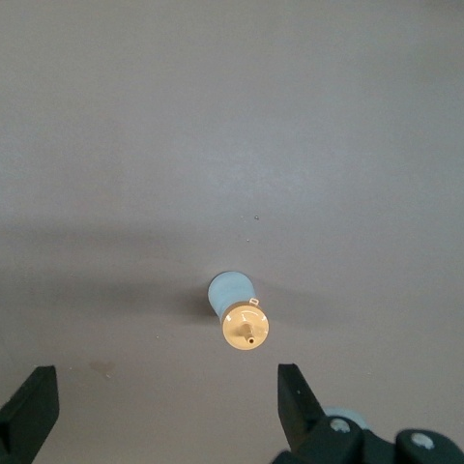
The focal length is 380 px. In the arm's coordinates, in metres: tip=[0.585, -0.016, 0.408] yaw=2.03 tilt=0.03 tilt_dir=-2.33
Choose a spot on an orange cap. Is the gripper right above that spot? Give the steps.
Orange cap: at (246, 327)
Going straight down, the gripper lands at: (186, 248)
Error right in the image ≈ 0.069 m
Error up in the image ≈ -0.070 m
Image right, in the arm's axes = (cos(yaw), sin(yaw)) = (cos(2.03), sin(2.03)) = (-0.443, 0.896)
Image up, in the arm's axes = (-sin(yaw), cos(yaw)) = (-0.896, -0.443)
Move = error right · image right + error up · image up = 0.069 · (-0.443, 0.896) + (-0.070) · (-0.896, -0.443) = (0.032, 0.093) m
New position = tip + move = (0.585, -0.016) + (0.032, 0.093) = (0.617, 0.077) m
Distance to move = √(0.032² + 0.093²) = 0.098 m
Lined up (within 0.02 m)? 0.098 ≥ 0.02, so no
